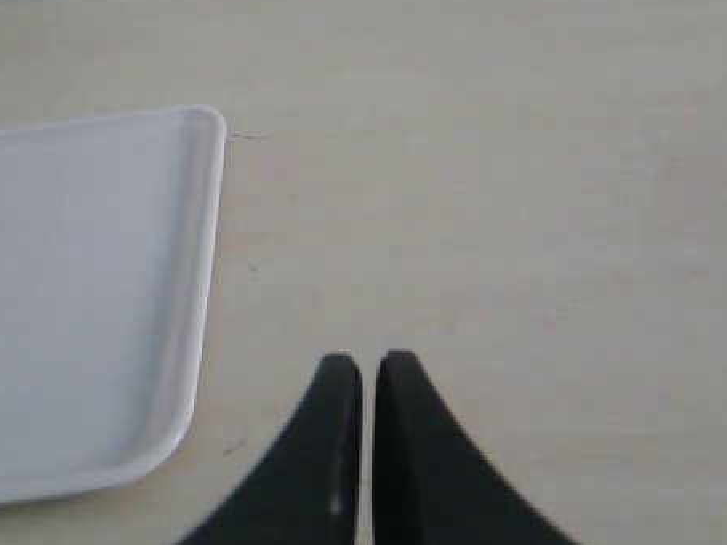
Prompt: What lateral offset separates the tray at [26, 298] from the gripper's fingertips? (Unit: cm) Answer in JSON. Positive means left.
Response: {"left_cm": 16.5}

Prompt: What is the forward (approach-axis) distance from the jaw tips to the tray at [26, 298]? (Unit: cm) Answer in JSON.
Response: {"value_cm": 24.5}

